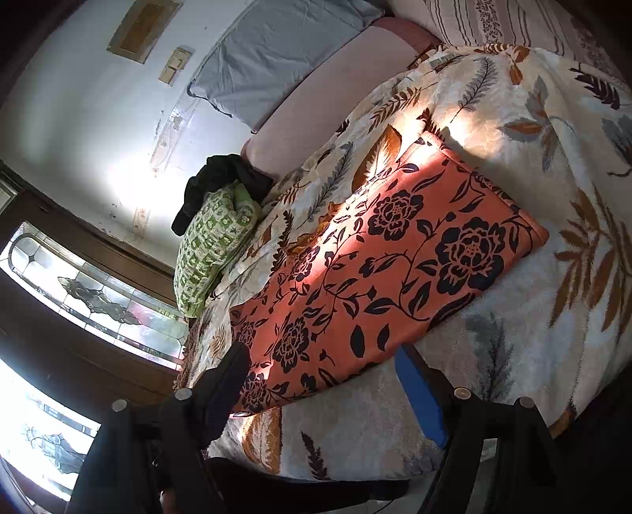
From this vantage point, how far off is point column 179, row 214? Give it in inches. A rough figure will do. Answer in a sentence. Relative to the camera, point column 179, row 214 sits at a depth of 31 in.
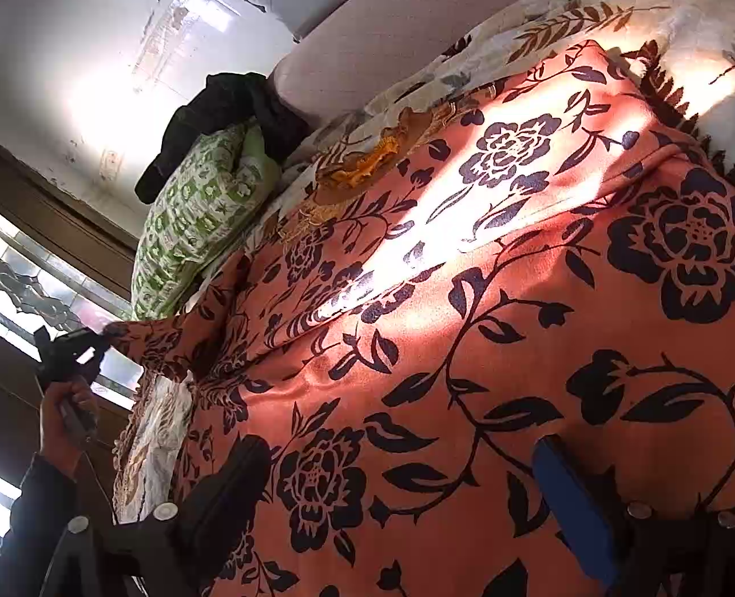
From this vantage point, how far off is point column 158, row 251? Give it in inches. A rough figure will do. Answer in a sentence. Relative to the camera, point column 158, row 251 sits at a depth of 24 in.
